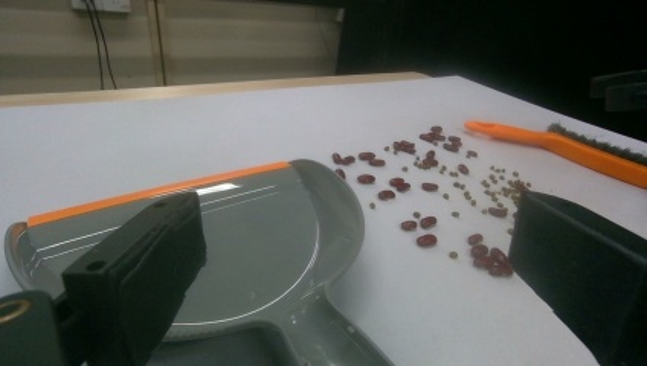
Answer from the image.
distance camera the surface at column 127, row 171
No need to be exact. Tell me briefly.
Close to 252 mm.
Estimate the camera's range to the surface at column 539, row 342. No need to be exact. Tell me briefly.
Maybe 176 mm.
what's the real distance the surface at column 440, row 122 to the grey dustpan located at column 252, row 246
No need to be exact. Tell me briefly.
Straight line: 333 mm.
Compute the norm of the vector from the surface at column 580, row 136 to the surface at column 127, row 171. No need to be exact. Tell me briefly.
Roughly 523 mm.
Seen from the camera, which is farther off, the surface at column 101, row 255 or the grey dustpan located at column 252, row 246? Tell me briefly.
The grey dustpan located at column 252, row 246 is farther.
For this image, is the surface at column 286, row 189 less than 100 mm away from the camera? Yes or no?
No
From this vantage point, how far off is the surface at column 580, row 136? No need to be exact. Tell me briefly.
Somewhere near 432 mm.
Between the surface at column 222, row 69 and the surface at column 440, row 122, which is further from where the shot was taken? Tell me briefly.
The farther one is the surface at column 222, row 69.
